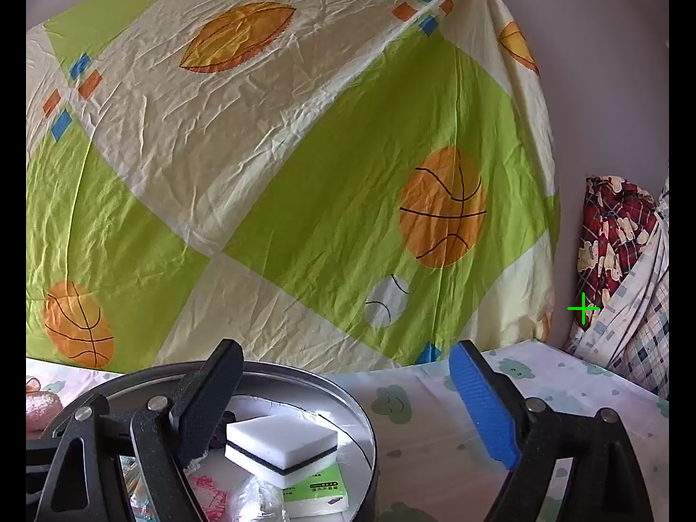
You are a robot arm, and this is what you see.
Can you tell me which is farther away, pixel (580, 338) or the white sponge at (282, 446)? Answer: Pixel (580, 338)
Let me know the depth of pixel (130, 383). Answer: Approx. 21.9cm
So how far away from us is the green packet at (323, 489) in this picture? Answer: Approx. 14.9cm
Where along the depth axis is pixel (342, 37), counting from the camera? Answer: Approx. 31.0cm
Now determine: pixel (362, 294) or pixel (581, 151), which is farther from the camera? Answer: Pixel (581, 151)
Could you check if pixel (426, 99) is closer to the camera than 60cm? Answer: Yes
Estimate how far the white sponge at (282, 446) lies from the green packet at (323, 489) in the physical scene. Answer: Approx. 4.8cm
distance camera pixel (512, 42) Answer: Approx. 35.5cm
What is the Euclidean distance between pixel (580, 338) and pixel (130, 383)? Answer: Approx. 72.3cm
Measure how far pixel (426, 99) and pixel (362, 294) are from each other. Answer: Approx. 28.7cm
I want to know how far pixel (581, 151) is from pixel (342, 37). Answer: Approx. 53.1cm
